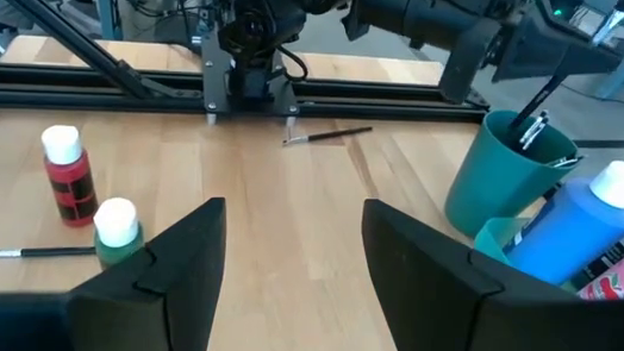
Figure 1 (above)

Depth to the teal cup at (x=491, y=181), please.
36.7 cm
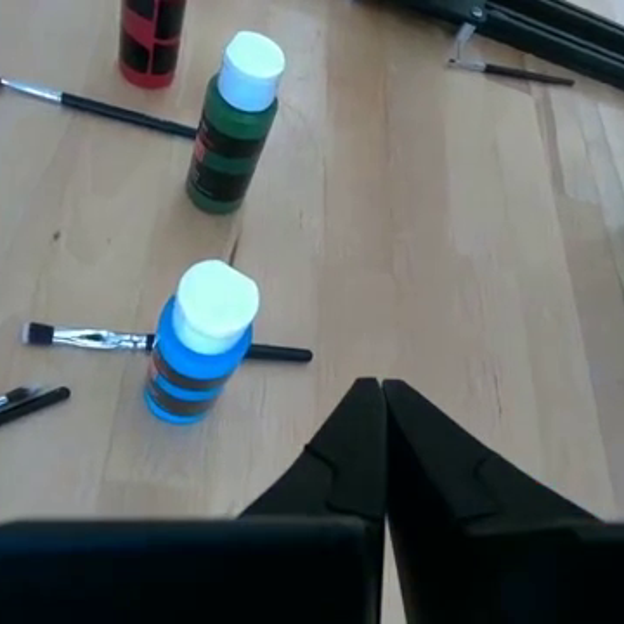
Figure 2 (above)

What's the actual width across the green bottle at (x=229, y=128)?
3.2 cm
